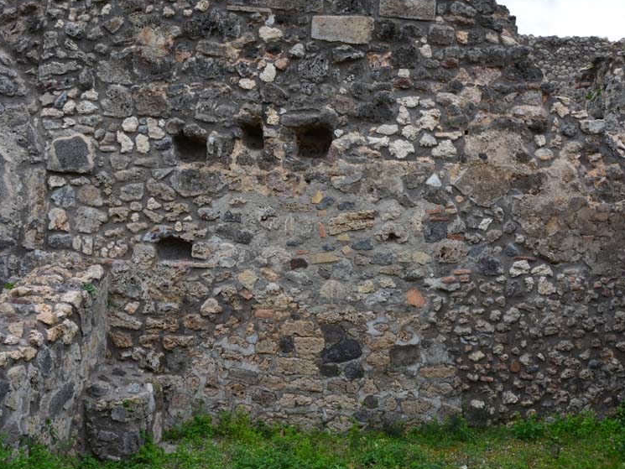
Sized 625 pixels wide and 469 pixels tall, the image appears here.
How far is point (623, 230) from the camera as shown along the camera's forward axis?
5019 millimetres

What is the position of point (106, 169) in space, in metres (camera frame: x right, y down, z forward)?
(-1.51, -0.48, 5.13)

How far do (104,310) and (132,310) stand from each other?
19 cm

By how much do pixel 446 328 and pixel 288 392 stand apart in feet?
4.05

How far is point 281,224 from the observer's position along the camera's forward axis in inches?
199

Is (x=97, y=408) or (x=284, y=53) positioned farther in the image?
(x=284, y=53)

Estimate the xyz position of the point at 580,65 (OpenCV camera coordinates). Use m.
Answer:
(3.96, -2.49, 9.96)

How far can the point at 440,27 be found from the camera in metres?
5.09

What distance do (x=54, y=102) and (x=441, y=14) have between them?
2.97m

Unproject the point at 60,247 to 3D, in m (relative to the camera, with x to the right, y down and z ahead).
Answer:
(-1.85, 0.09, 5.14)

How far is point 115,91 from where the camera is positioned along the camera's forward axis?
515 centimetres

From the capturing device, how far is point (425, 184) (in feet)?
16.5

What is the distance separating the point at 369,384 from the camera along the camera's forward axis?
4.98 metres

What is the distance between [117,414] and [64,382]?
0.43 m

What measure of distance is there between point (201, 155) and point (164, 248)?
0.75m

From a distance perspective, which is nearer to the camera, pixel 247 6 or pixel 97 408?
pixel 97 408

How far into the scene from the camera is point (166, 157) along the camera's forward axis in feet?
16.8

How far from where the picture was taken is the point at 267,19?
510cm

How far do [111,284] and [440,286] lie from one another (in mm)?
2383

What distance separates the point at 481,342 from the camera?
4945mm
